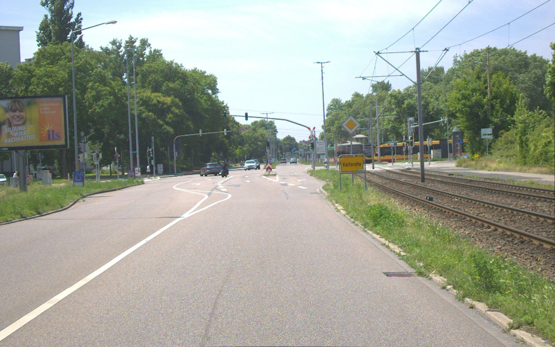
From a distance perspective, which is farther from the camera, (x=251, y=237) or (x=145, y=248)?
(x=251, y=237)

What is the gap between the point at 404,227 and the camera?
19.9 metres

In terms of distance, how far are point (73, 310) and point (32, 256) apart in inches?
246

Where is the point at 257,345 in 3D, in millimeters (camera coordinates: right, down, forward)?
(-149, 1474, 8356)

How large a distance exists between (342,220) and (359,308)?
577 inches

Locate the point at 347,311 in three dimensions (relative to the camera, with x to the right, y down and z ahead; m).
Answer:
(0.76, 1.48, 10.43)

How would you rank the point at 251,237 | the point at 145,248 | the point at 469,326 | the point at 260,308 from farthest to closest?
the point at 251,237 → the point at 145,248 → the point at 260,308 → the point at 469,326

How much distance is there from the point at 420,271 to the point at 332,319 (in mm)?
4395

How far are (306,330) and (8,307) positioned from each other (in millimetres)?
3407

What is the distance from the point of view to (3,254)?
16.5 m

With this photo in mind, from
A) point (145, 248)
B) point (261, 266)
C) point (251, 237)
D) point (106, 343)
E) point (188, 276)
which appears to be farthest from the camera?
point (251, 237)

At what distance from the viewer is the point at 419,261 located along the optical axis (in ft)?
47.9

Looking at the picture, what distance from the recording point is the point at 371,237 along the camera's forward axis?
1977 centimetres

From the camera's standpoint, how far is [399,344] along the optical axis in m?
8.48

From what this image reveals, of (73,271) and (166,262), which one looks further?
(166,262)

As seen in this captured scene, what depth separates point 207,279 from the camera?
42.7ft

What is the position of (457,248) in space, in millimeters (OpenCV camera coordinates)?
(2835, 1222, 15476)

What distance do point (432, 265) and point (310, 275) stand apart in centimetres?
173

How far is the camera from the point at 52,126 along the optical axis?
2063 inches

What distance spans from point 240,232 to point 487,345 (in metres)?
13.0

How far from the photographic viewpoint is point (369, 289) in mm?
11943

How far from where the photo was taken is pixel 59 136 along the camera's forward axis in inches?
2064

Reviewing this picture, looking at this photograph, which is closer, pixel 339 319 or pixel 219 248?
pixel 339 319
